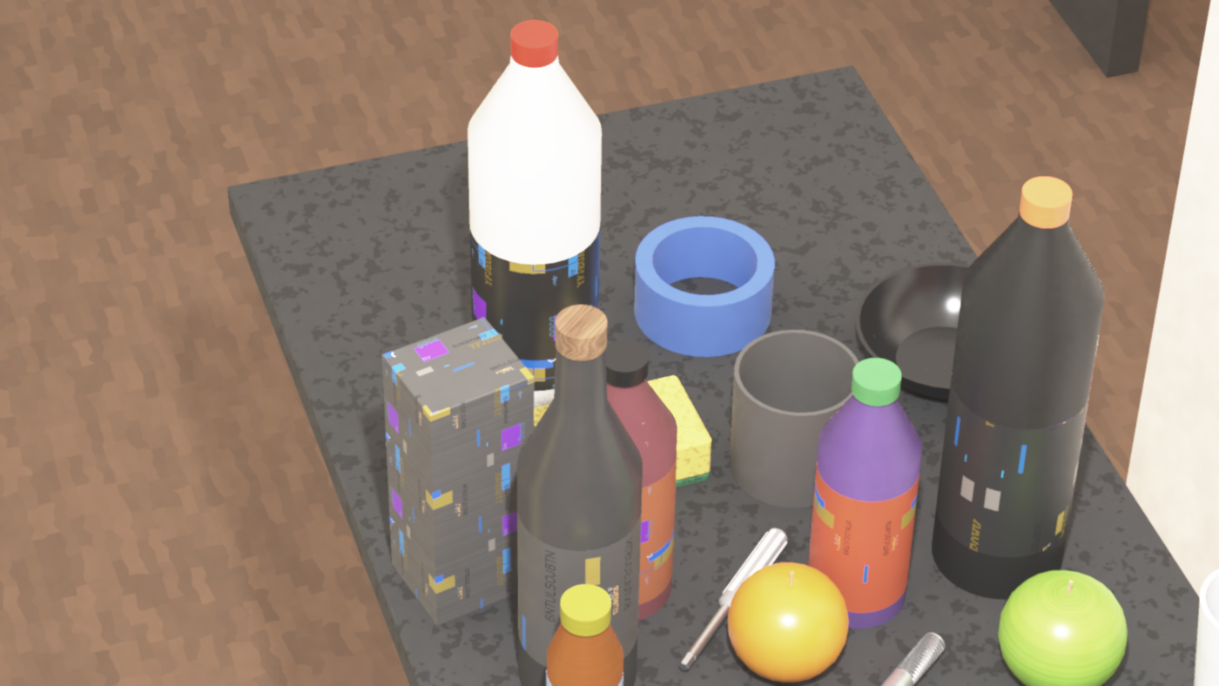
Between pixel (740, 240) and the bottle @ (867, 496), the greater distance from the camera belongs to pixel (740, 240).
The depth of the bolt @ (917, 662) is 1.98 m.
Pixel (813, 30) sits 4.02 m from the camera.
